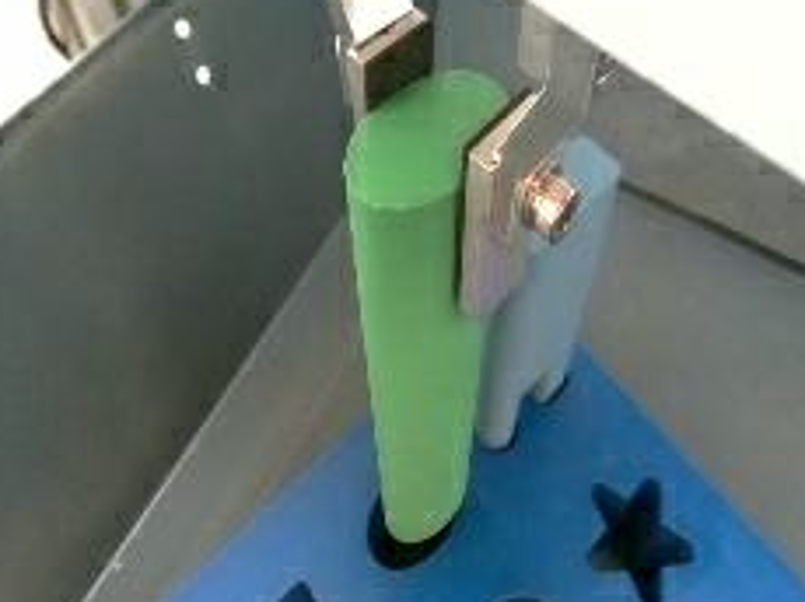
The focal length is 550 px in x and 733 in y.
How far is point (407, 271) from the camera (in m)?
0.127
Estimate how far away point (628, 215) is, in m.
0.391
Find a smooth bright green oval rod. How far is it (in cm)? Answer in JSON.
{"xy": [404, 162], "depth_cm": 12.0}
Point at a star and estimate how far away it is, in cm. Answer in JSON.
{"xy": [635, 540], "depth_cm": 26.5}
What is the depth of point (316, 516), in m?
0.244
